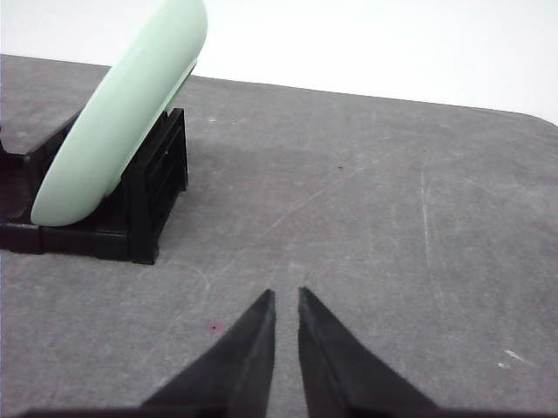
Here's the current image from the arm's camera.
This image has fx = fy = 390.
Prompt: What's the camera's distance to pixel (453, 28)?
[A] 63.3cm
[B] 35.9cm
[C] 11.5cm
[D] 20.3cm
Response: A

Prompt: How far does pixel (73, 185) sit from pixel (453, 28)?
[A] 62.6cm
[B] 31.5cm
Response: A

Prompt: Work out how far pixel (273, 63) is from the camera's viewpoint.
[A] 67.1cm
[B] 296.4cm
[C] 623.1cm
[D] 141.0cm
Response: A

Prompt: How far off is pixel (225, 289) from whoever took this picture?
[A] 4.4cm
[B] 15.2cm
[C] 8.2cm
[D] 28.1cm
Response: D

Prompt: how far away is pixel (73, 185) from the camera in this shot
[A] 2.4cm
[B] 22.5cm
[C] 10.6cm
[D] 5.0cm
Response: B

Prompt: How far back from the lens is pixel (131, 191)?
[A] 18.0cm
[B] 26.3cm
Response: B

